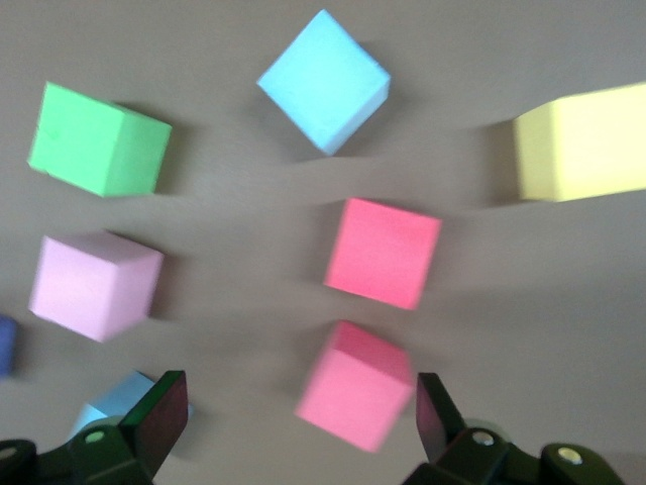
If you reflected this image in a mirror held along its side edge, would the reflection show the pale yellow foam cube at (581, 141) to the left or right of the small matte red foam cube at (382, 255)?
Left.
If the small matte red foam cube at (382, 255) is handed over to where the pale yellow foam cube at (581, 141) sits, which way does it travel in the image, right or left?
Right.
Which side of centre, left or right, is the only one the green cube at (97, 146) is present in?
Left.
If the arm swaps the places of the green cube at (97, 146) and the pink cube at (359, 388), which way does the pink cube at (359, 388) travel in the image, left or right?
Left.
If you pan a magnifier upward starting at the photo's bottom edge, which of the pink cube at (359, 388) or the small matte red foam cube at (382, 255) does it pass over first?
The pink cube.
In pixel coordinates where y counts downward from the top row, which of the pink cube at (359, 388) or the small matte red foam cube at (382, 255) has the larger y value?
The pink cube.
